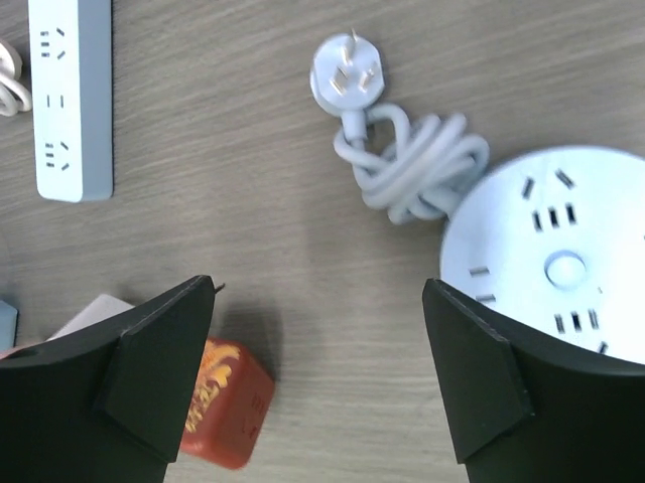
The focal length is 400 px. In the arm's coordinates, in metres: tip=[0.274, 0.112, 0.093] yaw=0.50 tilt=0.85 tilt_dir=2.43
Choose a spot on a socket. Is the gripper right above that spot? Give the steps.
Socket: pixel (71, 30)
Going straight down, the gripper lands at: (372, 261)
Offset right in the image ≈ -0.182 m
Offset up in the image ≈ 0.138 m
Image right, in the arm's axes = (cos(yaw), sin(yaw)) = (cos(0.50), sin(0.50)) = (0.878, 0.479)
Image up, in the arm's axes = (-sin(yaw), cos(yaw)) = (-0.479, 0.878)
Move = offset right × image right + offset up × image up = -0.182 × (0.878, 0.479) + 0.138 × (-0.479, 0.878) = (-0.226, 0.034) m
Goal = tip + move = (0.274, 0.112) + (-0.226, 0.034) = (0.048, 0.146) m
Distance to move = √((-0.226)² + 0.034²) = 0.229 m
Lined up (within 0.02 m)? 0.229 ≥ 0.02, so no
